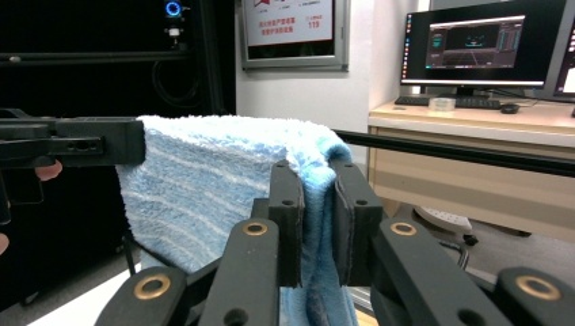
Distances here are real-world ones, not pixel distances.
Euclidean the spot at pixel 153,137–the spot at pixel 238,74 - 1.61 m
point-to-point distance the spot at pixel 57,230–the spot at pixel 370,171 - 1.46 m
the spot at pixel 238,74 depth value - 1.69 m
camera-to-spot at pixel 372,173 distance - 1.45 m
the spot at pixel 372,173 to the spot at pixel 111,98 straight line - 1.22 m
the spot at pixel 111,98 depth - 1.25 m
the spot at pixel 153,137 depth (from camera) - 0.16 m
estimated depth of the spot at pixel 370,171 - 1.44 m
